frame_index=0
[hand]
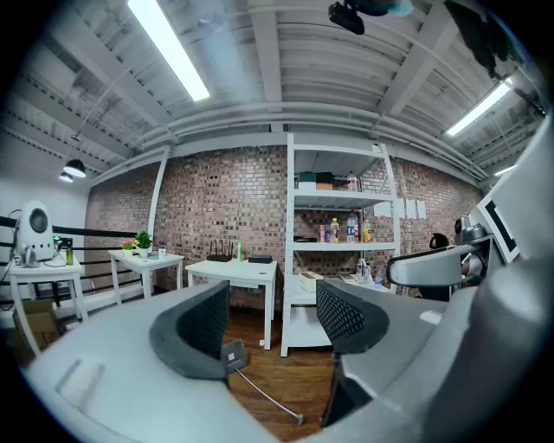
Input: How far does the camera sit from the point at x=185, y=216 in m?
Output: About 1.70 m.
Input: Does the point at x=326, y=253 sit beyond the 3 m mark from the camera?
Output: no
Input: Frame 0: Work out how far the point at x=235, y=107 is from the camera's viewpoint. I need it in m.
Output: It's about 1.23 m away.
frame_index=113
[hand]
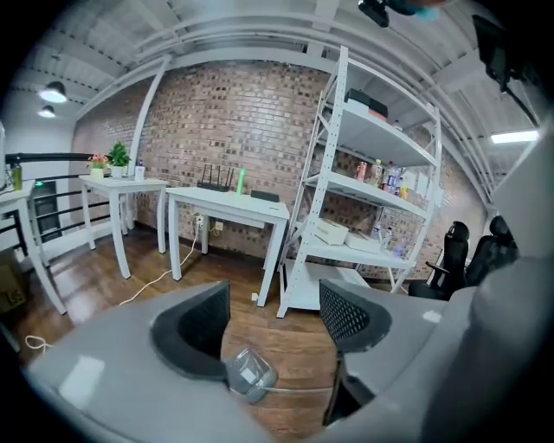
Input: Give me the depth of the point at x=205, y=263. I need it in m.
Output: I'd say 1.22 m.
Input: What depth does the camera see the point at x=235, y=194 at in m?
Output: I'd estimate 1.12 m.
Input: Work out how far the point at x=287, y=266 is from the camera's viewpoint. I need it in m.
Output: It's about 1.25 m away.
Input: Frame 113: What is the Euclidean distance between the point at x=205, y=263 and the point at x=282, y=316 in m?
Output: Close to 0.91 m.
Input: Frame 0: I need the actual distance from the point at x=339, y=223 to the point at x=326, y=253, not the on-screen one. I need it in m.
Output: roughly 0.40 m
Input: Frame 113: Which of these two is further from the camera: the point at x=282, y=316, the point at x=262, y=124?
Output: The point at x=262, y=124.
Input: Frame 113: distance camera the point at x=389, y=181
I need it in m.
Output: 0.70 m from the camera.
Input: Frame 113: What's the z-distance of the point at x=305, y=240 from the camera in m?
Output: Around 0.70 m.
